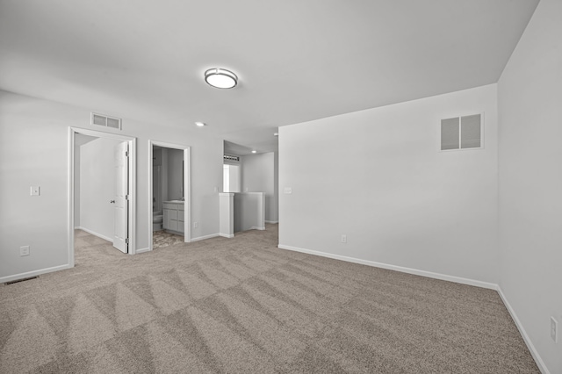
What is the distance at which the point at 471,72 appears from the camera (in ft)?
8.06

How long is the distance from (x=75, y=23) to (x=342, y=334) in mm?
3229

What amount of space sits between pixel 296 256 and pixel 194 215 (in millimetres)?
2607

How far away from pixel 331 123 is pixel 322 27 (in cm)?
229

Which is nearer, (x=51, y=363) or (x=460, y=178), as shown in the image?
(x=51, y=363)

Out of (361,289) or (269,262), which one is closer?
(361,289)

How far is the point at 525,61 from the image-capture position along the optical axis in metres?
1.83

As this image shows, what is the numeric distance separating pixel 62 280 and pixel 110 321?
166cm

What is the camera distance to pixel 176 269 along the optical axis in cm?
333

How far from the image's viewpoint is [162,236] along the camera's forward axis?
582cm

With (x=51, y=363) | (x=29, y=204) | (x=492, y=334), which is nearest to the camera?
(x=51, y=363)

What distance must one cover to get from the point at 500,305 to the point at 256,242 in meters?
3.93

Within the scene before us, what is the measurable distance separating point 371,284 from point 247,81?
2.96 meters

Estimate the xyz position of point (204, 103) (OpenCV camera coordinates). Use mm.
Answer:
(-1156, -1262, 3365)

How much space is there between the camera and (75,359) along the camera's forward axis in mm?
1564

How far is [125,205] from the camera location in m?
4.15

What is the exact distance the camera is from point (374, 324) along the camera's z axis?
1.99 m

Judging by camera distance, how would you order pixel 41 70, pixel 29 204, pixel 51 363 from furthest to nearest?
pixel 29 204 → pixel 41 70 → pixel 51 363

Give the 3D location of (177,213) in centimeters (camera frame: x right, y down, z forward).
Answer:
(-277, 72, 601)

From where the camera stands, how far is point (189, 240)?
5.02m

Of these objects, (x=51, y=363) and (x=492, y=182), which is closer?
(x=51, y=363)

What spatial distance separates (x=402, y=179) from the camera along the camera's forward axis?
10.9 ft

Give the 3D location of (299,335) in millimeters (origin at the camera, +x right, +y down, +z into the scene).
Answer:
(154, 1211, 1819)
